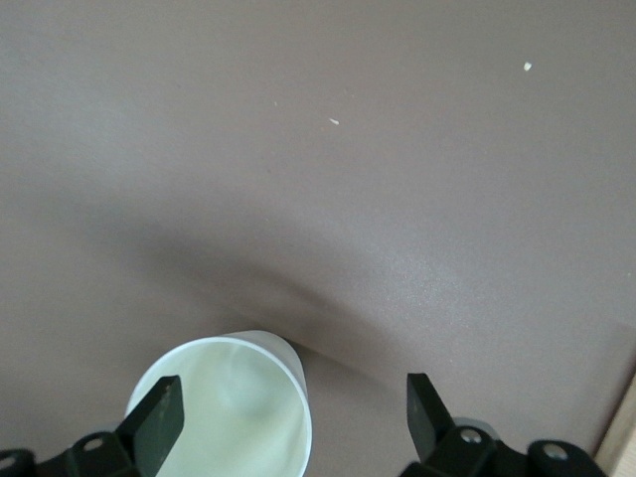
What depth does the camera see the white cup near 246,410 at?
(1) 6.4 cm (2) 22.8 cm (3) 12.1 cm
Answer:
(2) 22.8 cm
